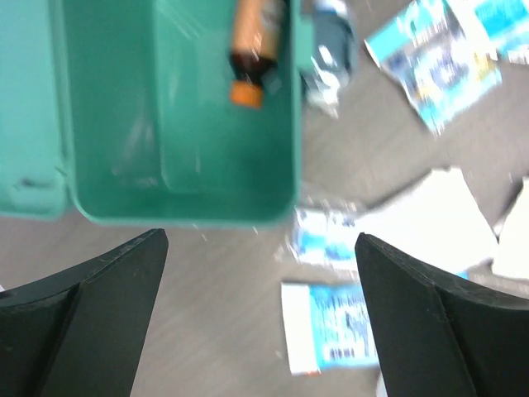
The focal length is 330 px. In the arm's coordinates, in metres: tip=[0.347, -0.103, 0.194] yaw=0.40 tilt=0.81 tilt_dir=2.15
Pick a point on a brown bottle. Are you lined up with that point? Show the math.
Brown bottle: pixel (259, 16)
Going straight down, the gripper lands at: (276, 219)
Offset right in the picture ≈ -0.026 m
Offset up in the picture ≈ 0.155 m
Picture right, in the arm's axes = (cos(yaw), sin(yaw)) = (cos(0.40), sin(0.40)) = (0.921, 0.389)
Picture up, in the arm's axes = (-sin(yaw), cos(yaw)) = (-0.389, 0.921)
Move = offset right × picture right + offset up × picture up = -0.026 × (0.921, 0.389) + 0.155 × (-0.389, 0.921) = (-0.084, 0.133) m
Target = tip + move = (0.347, -0.103) + (-0.084, 0.133) = (0.263, 0.030) m
Length of the move = √((-0.084)² + 0.133²) = 0.157 m
Lined up (within 0.02 m)? 0.157 ≥ 0.02, so no
